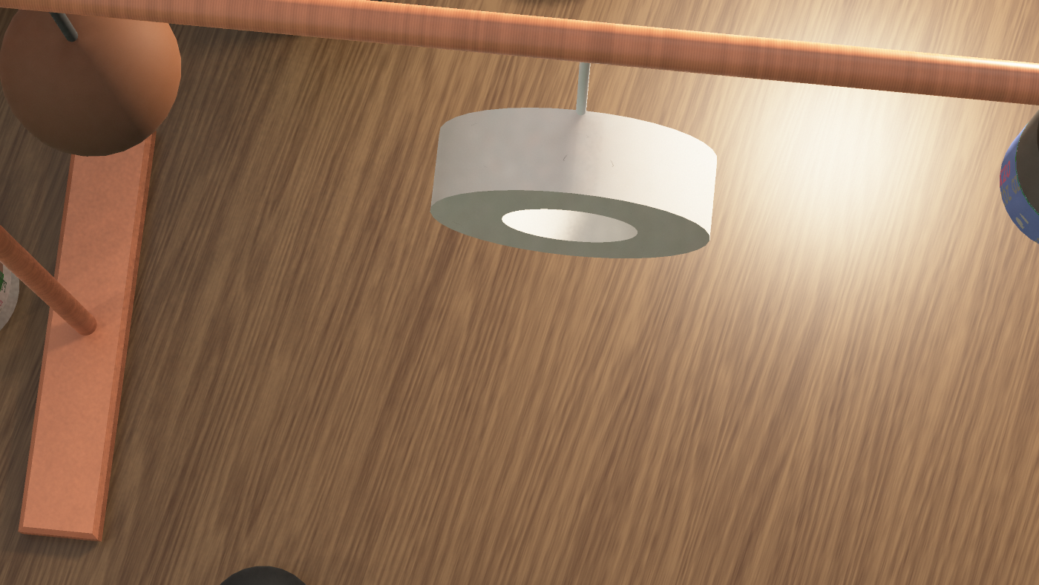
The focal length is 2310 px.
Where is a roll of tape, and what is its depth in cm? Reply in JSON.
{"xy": [577, 176], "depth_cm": 50.9}
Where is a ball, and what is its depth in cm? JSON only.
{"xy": [89, 80], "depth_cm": 49.5}
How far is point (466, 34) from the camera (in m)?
0.46
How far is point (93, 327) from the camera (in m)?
0.87
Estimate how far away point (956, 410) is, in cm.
87.8
